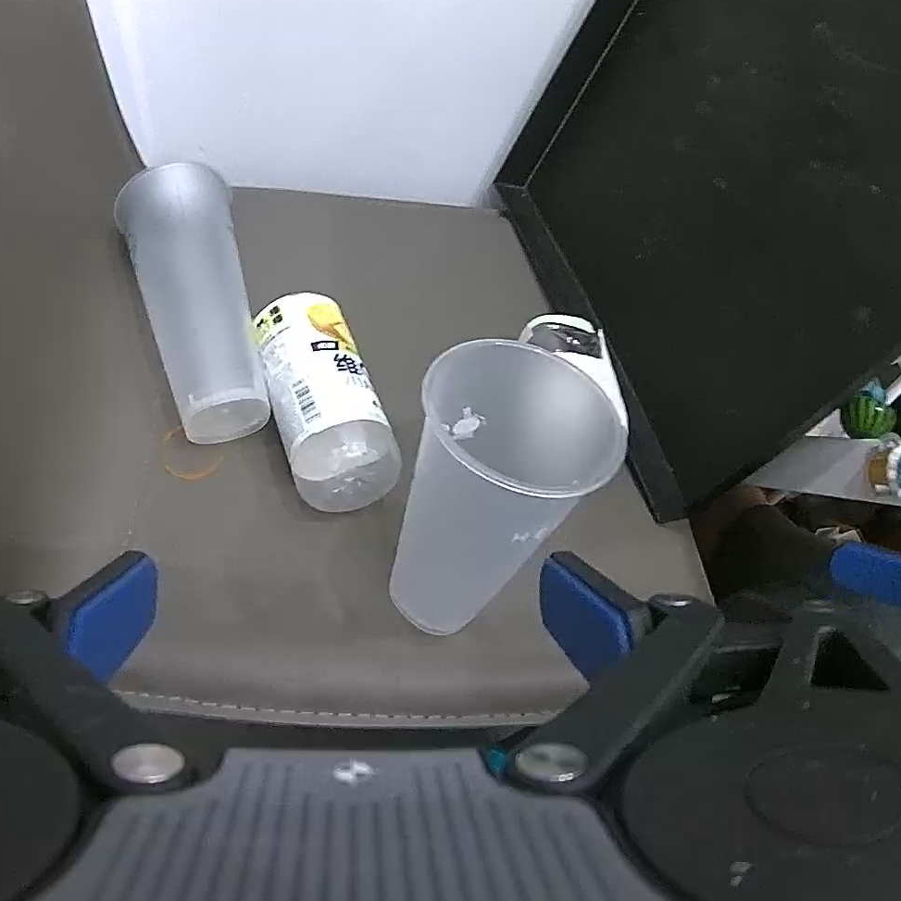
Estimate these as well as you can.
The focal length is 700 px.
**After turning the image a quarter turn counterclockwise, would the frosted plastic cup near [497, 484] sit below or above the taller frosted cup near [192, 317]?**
above

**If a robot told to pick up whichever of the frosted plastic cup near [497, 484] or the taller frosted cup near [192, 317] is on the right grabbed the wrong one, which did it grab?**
the taller frosted cup

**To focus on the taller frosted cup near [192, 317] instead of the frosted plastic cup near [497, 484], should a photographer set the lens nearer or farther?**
farther

